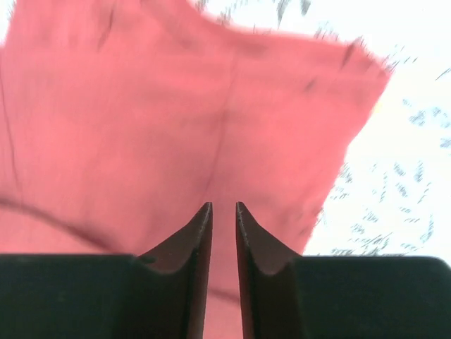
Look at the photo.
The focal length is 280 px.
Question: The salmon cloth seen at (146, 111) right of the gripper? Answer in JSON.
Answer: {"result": false}

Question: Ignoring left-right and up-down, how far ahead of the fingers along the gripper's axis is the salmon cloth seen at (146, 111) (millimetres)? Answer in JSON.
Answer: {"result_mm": 77}

